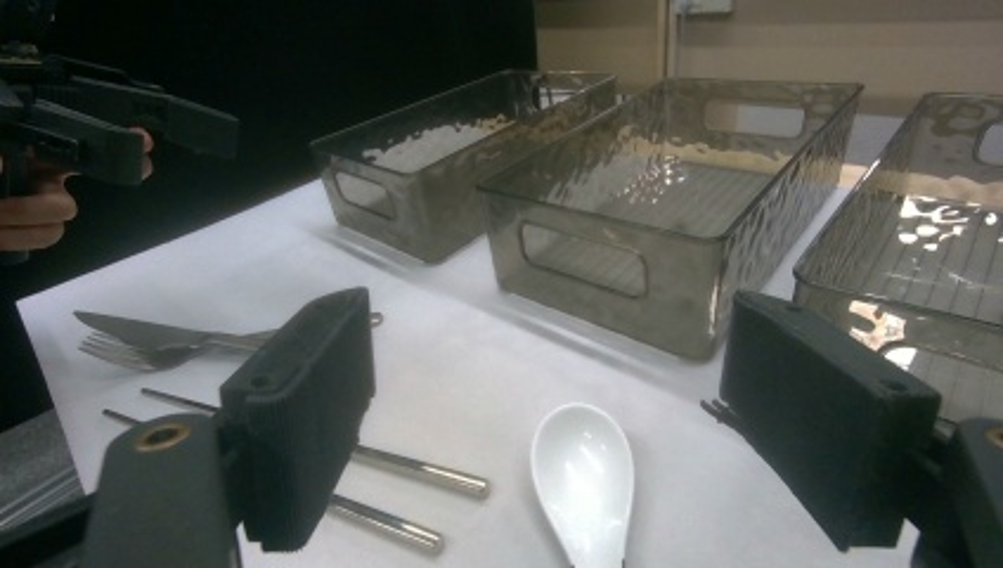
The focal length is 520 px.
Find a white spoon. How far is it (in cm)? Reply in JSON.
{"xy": [583, 460], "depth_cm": 22.8}
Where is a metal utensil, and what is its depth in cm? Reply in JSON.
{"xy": [415, 536], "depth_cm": 21.4}
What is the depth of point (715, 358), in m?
0.274
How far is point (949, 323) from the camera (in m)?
0.167
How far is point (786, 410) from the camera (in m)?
0.078
